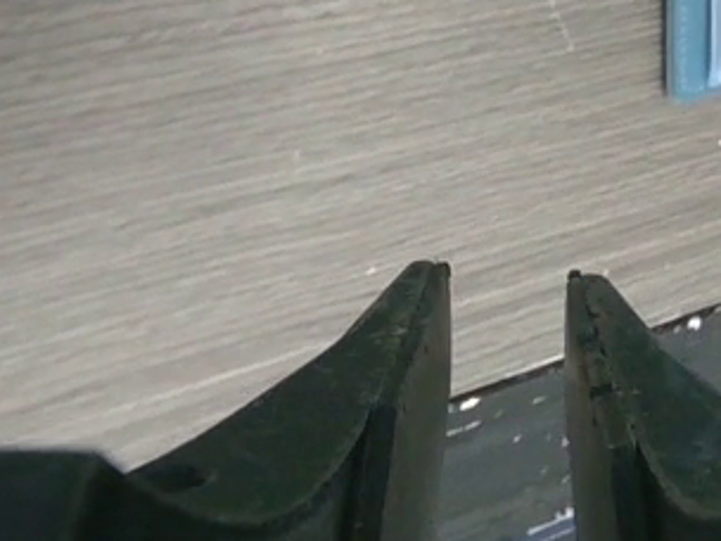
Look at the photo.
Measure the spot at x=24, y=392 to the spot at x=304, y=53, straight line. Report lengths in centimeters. 10 centimeters
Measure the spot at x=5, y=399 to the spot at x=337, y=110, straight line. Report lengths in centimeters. 10 centimeters
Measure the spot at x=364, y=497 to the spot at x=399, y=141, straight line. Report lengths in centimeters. 19 centimeters
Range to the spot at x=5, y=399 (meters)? 0.24 meters
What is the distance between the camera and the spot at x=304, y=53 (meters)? 0.23 meters
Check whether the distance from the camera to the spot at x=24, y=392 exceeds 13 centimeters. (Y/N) Y
